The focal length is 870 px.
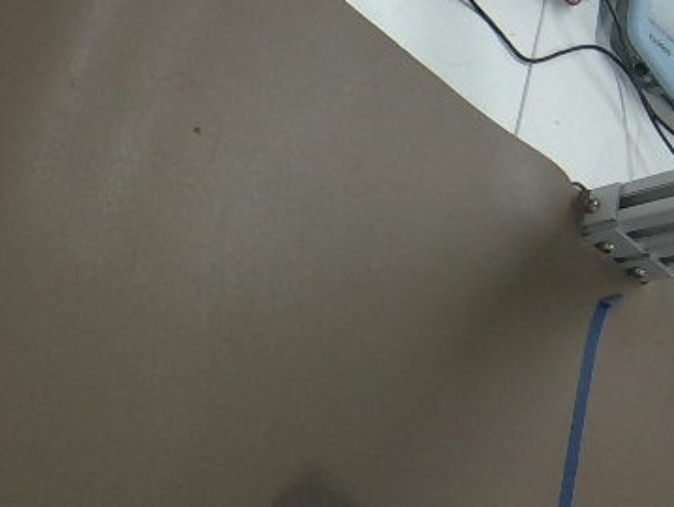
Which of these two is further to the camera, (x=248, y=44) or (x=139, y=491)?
(x=248, y=44)

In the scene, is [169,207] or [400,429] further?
[400,429]

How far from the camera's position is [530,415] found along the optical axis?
19.22 inches

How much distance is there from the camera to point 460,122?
0.498 metres

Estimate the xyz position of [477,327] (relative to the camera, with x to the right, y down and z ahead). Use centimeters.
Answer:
(7.4, 3.9, 47.5)

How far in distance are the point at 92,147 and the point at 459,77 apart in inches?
15.24

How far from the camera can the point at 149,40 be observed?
0.375 m

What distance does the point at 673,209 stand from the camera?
1.636 ft

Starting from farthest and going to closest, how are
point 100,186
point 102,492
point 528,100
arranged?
point 528,100 → point 100,186 → point 102,492

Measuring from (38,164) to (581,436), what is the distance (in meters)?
0.340

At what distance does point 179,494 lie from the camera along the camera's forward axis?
0.345 m

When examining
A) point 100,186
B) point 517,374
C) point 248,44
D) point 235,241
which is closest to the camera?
point 100,186

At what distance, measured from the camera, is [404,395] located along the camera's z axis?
17.04 inches

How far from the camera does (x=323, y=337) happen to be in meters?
0.407

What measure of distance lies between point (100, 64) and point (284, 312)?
0.136 meters

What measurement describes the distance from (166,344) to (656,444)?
340 mm

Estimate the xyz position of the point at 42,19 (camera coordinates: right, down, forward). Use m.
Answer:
(-0.120, -0.095, 0.344)

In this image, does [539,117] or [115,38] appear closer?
[115,38]

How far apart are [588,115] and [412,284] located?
388mm

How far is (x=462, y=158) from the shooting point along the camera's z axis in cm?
49.3

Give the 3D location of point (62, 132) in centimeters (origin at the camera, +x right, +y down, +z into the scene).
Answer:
(-11.0, -4.9, 34.0)

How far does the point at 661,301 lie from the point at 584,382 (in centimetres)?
10.3

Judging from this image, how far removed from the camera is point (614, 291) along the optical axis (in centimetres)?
55.8
